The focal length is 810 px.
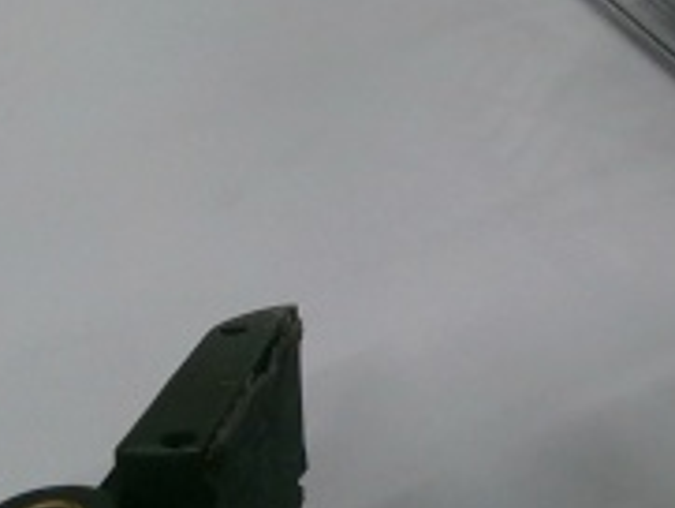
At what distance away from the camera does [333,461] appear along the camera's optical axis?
0.403ft

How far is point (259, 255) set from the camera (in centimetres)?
15.3

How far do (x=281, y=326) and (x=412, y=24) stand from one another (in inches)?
4.65

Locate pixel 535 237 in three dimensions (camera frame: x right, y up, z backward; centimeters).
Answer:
(3.6, 0.3, -14.4)

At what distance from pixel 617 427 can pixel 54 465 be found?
8.8cm

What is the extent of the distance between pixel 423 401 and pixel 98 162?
0.091 metres

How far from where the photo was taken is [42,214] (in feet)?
0.555

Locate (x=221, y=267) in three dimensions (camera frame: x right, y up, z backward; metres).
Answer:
(-0.021, -0.003, -0.152)

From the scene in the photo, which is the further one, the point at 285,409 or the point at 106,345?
the point at 106,345

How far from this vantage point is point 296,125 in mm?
175

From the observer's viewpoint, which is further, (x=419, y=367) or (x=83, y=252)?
(x=83, y=252)

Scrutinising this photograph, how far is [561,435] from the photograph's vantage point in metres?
0.119

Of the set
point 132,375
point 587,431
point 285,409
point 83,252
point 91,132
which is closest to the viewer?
point 285,409

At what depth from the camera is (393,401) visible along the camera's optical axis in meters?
0.128

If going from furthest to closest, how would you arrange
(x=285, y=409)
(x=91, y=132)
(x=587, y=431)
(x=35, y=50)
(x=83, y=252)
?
(x=35, y=50)
(x=91, y=132)
(x=83, y=252)
(x=587, y=431)
(x=285, y=409)

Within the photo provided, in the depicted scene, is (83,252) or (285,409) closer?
(285,409)

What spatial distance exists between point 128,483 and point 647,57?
0.146 meters

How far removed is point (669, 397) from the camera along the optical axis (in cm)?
11.9

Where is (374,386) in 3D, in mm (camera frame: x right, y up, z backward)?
(6, -21, -130)

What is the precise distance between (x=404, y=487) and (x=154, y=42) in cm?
13.0

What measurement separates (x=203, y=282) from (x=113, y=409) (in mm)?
28

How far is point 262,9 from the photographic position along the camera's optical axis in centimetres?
20.4

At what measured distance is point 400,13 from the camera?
0.194 metres
